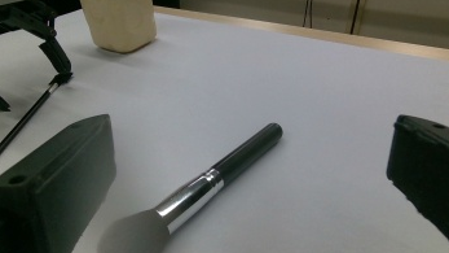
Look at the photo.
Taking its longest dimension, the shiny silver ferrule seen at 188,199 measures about 50 millimetres.
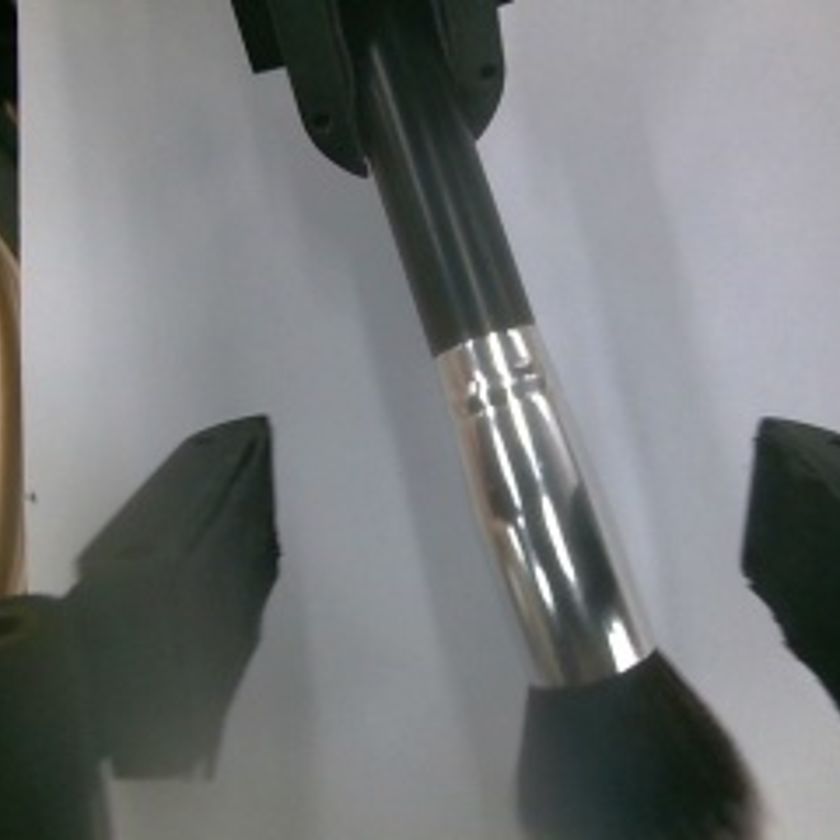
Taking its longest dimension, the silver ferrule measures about 49 millimetres.
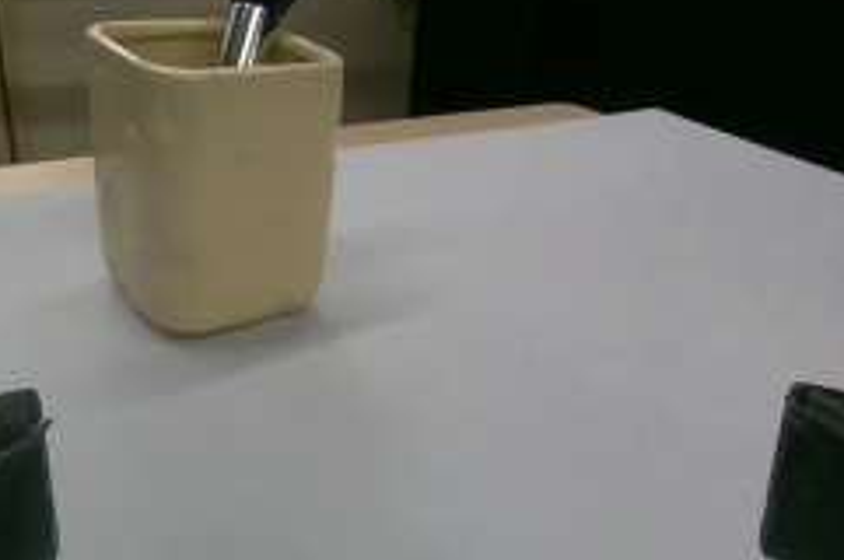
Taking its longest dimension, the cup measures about 135 millimetres.
